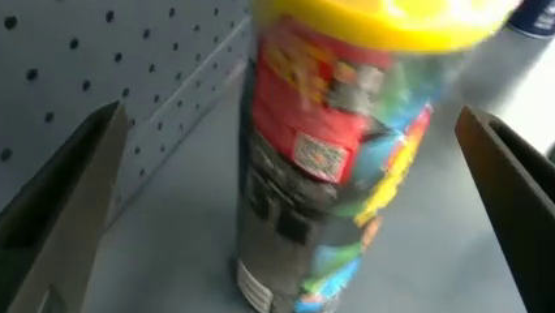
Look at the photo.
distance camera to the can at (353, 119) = 118 mm
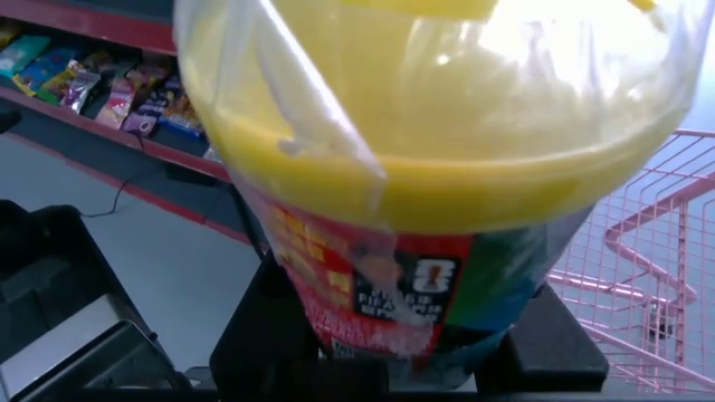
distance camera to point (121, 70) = 1167 mm
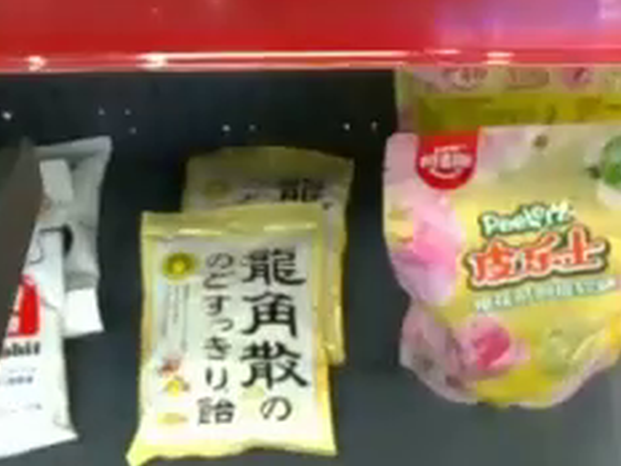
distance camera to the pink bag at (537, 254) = 490 mm
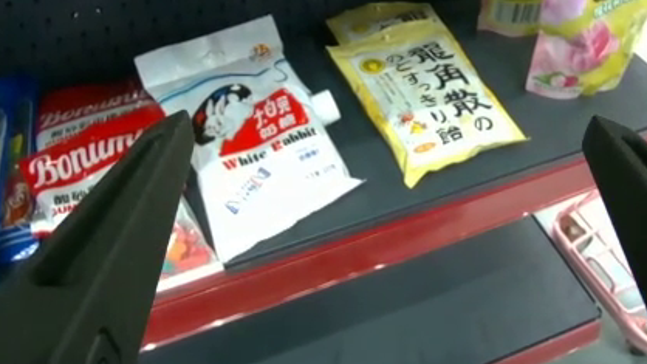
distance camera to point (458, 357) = 749 mm
